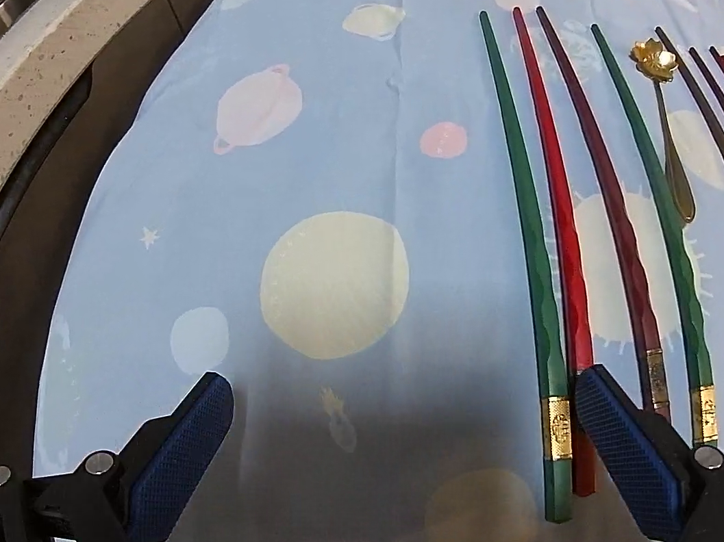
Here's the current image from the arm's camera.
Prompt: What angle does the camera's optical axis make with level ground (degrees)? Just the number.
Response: 65

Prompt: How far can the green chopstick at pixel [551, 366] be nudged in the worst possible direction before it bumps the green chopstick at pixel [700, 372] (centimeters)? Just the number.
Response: 4.0

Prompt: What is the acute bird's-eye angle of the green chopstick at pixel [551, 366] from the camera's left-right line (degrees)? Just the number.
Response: 90

